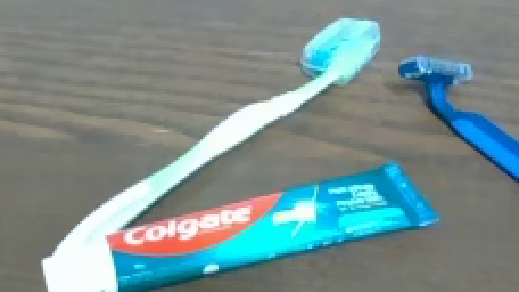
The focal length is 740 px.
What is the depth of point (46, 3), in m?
0.392
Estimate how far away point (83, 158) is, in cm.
31.4
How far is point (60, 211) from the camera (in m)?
0.296
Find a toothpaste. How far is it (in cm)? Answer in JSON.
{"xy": [167, 252], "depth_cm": 26.1}
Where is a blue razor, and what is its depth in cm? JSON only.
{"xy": [433, 71], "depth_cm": 32.4}
